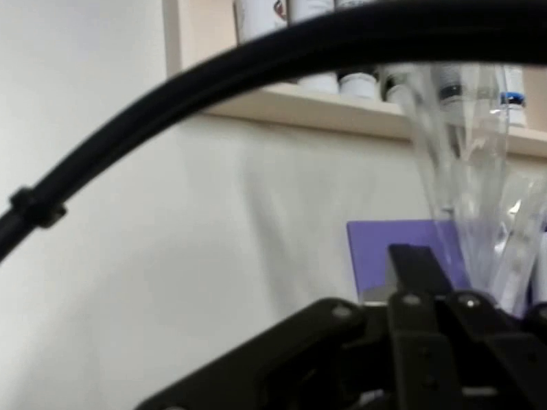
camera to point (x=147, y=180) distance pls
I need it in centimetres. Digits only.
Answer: 21.1
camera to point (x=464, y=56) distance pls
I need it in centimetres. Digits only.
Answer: 7.6
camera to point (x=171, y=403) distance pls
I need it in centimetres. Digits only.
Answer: 9.0
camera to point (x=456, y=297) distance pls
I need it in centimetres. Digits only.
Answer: 12.6
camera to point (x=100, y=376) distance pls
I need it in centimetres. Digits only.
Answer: 18.2
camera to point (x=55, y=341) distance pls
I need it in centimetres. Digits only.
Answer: 18.0
